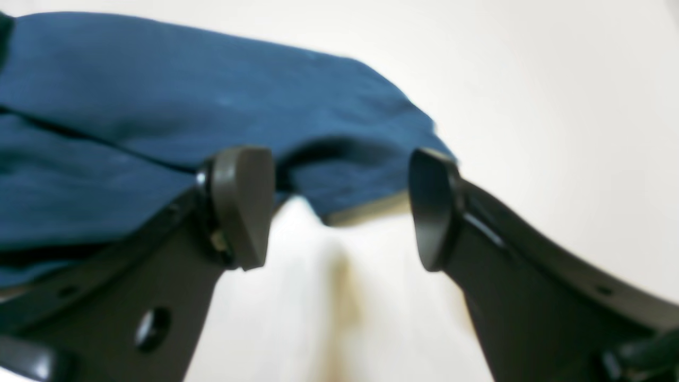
Question: What distance is the point at x=2, y=176 from the camera at (centimeters)?
Answer: Approx. 16.7 cm.

Question: What distance is the point at x=386, y=184 from the camera at (centimeters)?
Answer: Approx. 16.5 cm.

Question: What distance is the point at x=360, y=94 from the camera at (centimeters)?
Answer: Approx. 18.0 cm.

Question: What distance is the point at x=81, y=139 from the camera at (centimeters)?
Answer: Approx. 18.6 cm.

Question: What distance is the point at x=415, y=287 from the camera at (centimeters)?
Answer: Approx. 14.8 cm.

Question: What distance is the point at x=94, y=73 from the camera at (centimeters)?
Answer: Approx. 19.0 cm.

Question: From where this photo was taken, how far away is the point at x=49, y=269 (centimeters)?
Answer: Approx. 14.3 cm.

Question: Determine the distance from the point at x=415, y=287 to the point at x=49, y=269. [centimeters]
Answer: Approx. 18.4 cm.

